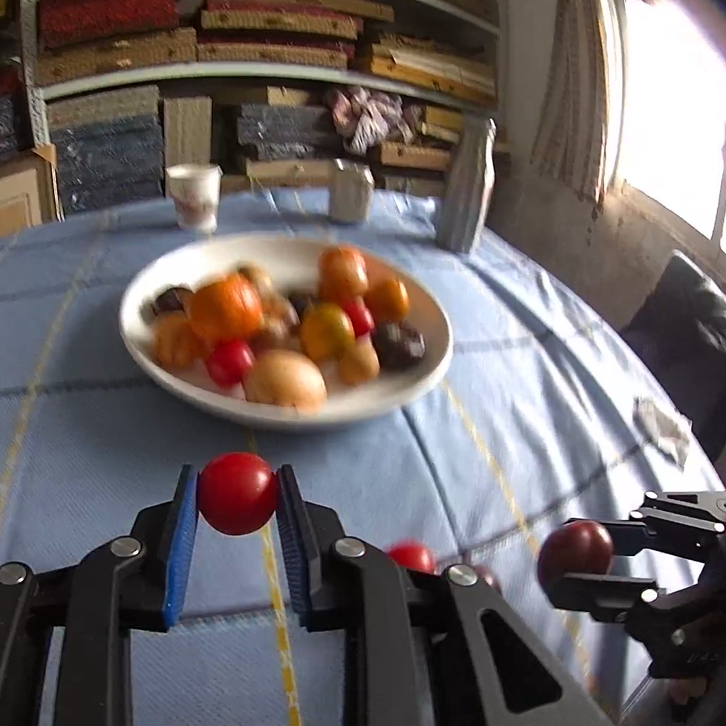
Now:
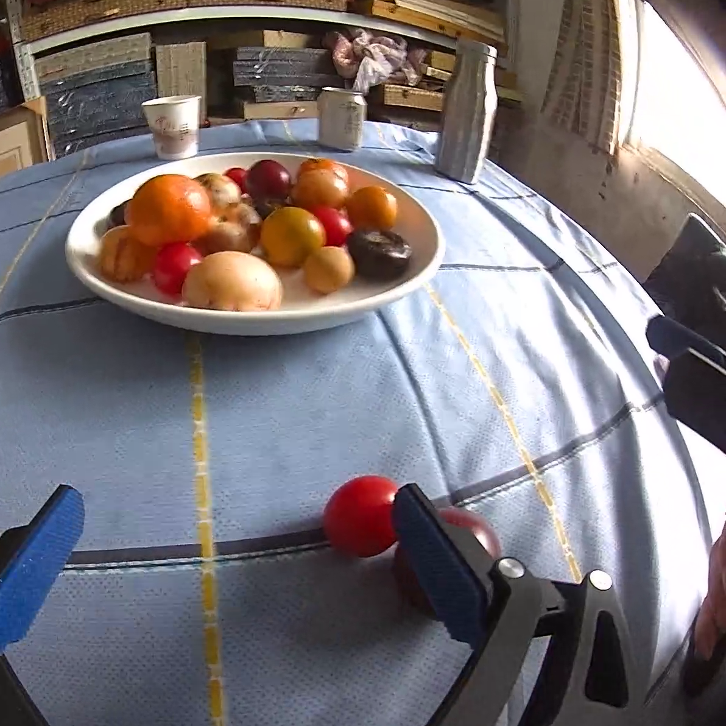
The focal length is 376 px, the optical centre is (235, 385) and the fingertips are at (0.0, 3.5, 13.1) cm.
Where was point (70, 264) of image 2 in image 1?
[128, 349]
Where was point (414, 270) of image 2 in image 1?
[428, 361]
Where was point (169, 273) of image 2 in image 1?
[226, 368]
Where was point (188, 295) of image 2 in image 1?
[249, 392]
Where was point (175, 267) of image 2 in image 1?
[232, 362]
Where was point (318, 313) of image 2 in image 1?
[358, 409]
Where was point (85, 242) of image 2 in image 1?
[137, 325]
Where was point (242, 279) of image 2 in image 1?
[297, 381]
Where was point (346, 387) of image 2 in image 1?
[377, 469]
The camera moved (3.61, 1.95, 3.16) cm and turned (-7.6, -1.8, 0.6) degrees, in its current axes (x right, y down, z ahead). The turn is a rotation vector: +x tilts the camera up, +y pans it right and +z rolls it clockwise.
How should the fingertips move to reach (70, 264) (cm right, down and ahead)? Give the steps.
Same point in image 1: (128, 349)
Lens distortion: too large to triangulate
Estimated depth ≈ 19.4 cm
Right of the camera ≈ -9.6 cm
Down from the camera ≈ -7.0 cm
From the fingertips = (right, down, depth) − fingertips = (-9.6, -7.0, 19.4) − (0.0, 3.5, 13.1) = (-9.6, -10.5, 6.3) cm
Is that point where the fingertips would close? no
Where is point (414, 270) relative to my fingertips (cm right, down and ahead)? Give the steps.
Same point in image 1: (428, 361)
Lens distortion: too large to triangulate
Estimated depth ≈ 19.7 cm
Right of the camera ≈ 10.6 cm
Down from the camera ≈ -6.8 cm
From the fingertips = (right, down, depth) − fingertips = (10.6, -6.8, 19.7) − (0.0, 3.5, 13.1) = (10.6, -10.3, 6.6) cm
Is that point where the fingertips would close? no
